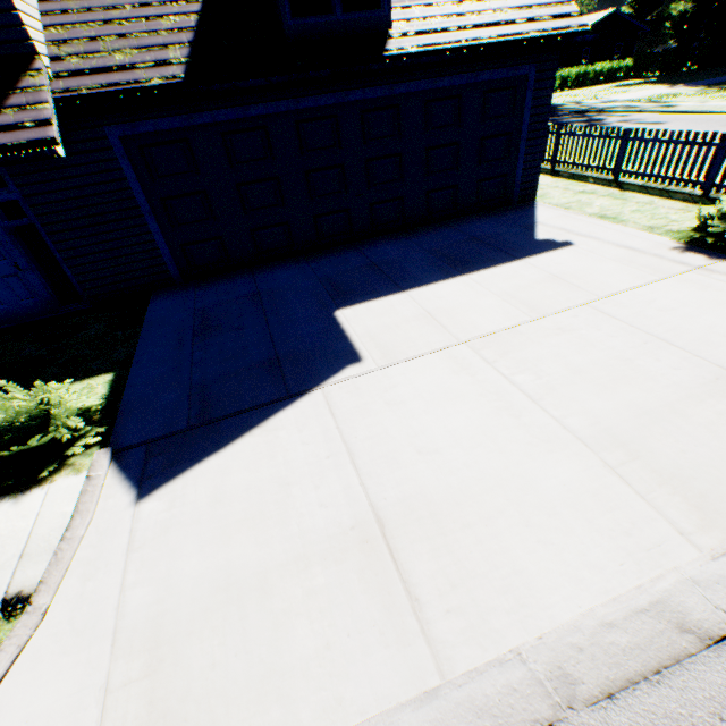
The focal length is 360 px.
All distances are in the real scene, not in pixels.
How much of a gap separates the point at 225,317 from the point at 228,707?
5.55 metres

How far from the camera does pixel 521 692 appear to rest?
2.21 m

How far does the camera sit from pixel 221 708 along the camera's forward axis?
2312 mm

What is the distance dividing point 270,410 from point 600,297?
5.26 meters

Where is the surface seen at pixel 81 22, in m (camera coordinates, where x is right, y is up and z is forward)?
(-4.84, 5.85, 6.23)

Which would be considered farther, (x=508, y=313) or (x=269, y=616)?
(x=508, y=313)

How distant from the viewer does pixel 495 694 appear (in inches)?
87.4

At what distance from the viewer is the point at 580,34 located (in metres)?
7.96

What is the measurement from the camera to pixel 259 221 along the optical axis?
26.4ft

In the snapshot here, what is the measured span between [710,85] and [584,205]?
33.1 metres

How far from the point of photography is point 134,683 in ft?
8.07

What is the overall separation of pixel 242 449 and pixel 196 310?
4040mm

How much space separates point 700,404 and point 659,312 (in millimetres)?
1974

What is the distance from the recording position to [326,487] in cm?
347

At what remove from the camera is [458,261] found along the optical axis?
24.3ft

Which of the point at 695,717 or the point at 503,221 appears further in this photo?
the point at 503,221

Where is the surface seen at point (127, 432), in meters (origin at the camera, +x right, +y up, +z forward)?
(-2.91, -0.86, 4.49)

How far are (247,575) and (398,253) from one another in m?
6.88

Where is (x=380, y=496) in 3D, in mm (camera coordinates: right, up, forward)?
(161, -1221, 3326)

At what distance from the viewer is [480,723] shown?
2131 mm

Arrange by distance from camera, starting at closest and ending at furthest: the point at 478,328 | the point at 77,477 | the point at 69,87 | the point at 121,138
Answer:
the point at 77,477 < the point at 478,328 < the point at 69,87 < the point at 121,138

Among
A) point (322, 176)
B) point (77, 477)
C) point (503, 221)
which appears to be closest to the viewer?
point (77, 477)

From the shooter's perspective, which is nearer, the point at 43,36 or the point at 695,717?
the point at 695,717
